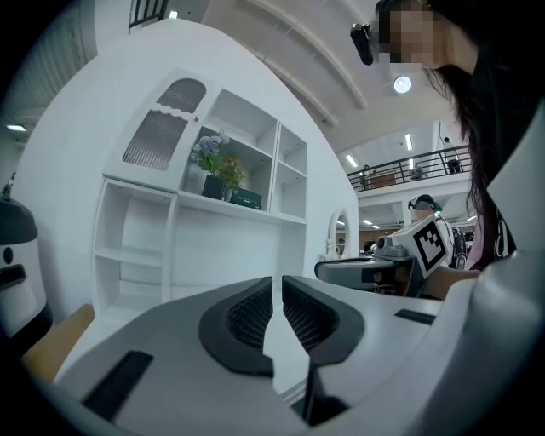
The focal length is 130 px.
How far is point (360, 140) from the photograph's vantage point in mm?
3962

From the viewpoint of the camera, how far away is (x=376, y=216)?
16.042ft

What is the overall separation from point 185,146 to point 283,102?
4.660ft

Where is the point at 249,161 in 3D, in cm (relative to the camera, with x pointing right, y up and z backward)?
(-14.2, 32.3, -72.4)

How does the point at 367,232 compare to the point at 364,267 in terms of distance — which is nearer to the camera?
the point at 364,267

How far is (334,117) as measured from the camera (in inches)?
166.36

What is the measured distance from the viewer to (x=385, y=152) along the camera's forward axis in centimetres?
387.5

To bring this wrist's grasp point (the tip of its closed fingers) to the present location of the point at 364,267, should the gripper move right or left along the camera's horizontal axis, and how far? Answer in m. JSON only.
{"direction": "right", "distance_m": 0.103}

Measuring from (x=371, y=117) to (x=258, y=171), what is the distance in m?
5.724

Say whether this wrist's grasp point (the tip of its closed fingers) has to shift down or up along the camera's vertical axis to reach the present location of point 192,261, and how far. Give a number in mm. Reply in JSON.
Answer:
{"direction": "down", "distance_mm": 188}

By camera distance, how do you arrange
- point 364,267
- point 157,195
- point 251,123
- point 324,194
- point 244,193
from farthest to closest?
1. point 324,194
2. point 251,123
3. point 244,193
4. point 157,195
5. point 364,267

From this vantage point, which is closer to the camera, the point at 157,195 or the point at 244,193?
the point at 157,195

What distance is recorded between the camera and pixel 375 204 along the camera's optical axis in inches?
131.42

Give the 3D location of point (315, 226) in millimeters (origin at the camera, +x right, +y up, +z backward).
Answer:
(426, -115, -1278)

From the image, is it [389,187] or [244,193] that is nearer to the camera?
[244,193]

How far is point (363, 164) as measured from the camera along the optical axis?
4682mm

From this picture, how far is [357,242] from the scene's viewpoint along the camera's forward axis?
2.063m

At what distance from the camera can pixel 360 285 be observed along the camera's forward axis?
0.427 ft

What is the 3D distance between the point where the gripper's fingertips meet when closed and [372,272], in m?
0.116

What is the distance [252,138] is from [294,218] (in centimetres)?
69.2

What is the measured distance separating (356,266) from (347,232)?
1817 millimetres

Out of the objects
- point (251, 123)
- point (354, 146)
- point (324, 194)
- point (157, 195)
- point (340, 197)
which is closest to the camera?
point (157, 195)

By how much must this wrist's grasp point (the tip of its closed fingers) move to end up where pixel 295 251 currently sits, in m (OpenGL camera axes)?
(0.138, -0.186, -0.719)

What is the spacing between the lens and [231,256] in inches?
28.72

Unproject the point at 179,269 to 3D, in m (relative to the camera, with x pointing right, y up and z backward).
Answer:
(-0.489, -0.279, -0.549)

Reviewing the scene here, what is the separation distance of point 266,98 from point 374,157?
541.3cm

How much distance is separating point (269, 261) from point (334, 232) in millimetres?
908
